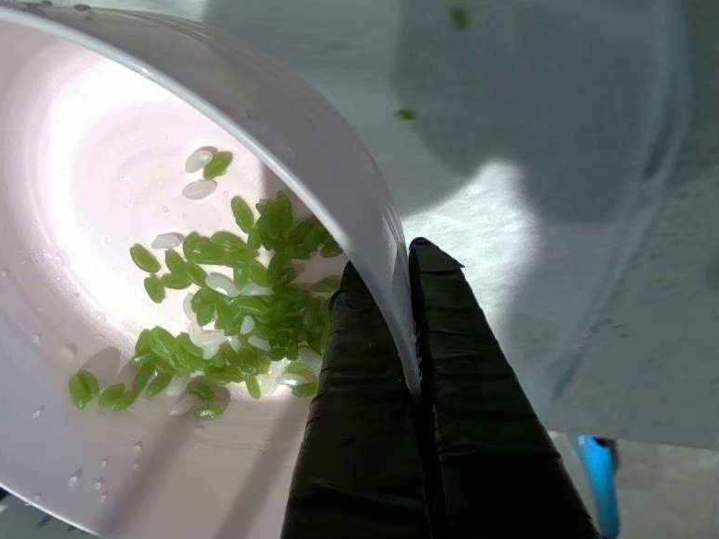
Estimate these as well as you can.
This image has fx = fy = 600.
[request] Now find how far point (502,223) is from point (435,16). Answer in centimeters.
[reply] 8.3 cm
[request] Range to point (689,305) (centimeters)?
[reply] 23.0 cm
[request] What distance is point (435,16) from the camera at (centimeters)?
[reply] 21.8 cm
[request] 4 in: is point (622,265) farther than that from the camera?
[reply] yes
